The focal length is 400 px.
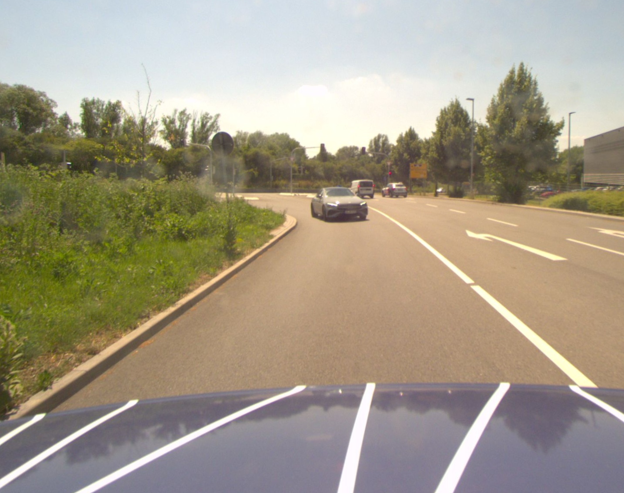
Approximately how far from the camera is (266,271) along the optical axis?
834cm

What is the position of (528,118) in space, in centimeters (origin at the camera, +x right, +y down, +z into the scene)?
(1276, -740, 2080)

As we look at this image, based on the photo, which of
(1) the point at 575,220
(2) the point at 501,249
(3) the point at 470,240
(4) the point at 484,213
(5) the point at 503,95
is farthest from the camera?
(5) the point at 503,95

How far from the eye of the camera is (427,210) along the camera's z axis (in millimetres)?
21680

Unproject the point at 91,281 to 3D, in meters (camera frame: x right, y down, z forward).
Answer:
(-3.13, 0.45, 6.47)

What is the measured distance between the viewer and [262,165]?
74.9 m

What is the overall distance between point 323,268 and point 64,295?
4.09m

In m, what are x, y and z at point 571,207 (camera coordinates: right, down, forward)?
(15.95, -2.30, 22.09)

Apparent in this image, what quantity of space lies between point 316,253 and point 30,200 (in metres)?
5.94

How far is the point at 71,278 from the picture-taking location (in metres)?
6.38

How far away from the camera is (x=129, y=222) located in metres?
10.0

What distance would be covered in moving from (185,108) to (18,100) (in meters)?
24.8

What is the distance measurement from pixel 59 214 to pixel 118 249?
3142 millimetres

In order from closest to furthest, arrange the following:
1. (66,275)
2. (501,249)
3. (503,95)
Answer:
(66,275)
(501,249)
(503,95)

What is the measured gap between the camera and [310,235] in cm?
1320

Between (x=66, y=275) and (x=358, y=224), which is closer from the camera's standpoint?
(x=66, y=275)

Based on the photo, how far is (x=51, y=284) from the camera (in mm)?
6061

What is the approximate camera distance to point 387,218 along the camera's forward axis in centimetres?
1811

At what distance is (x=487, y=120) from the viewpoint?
23386 millimetres

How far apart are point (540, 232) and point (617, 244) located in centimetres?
257

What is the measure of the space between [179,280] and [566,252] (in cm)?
763

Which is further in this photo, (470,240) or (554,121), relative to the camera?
(554,121)
